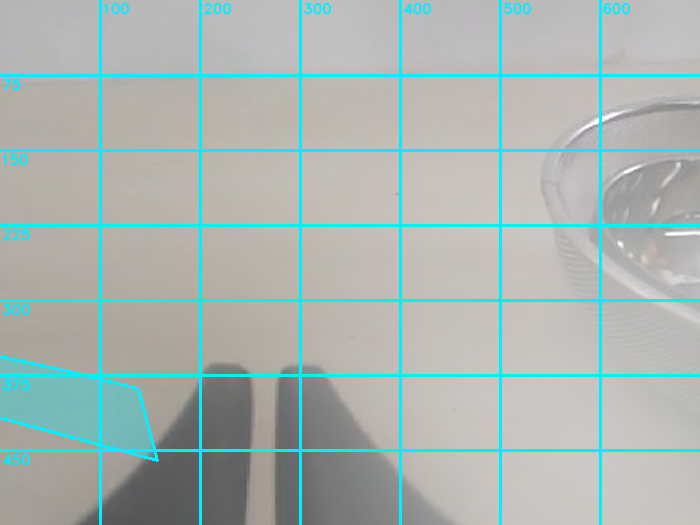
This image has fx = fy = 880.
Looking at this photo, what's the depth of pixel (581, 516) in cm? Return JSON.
{"answer_cm": 34.3}
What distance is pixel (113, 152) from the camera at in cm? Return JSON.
{"answer_cm": 56.4}
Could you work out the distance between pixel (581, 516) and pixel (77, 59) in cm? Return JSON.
{"answer_cm": 48.2}
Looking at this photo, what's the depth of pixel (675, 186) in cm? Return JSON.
{"answer_cm": 46.1}
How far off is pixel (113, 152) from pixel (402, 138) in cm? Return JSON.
{"answer_cm": 19.6}
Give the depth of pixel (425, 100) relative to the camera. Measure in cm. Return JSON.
{"answer_cm": 65.9}
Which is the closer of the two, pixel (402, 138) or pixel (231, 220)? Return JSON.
{"answer": "pixel (231, 220)"}
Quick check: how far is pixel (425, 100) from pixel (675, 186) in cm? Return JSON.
{"answer_cm": 24.0}
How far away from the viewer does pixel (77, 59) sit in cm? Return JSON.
{"answer_cm": 64.0}
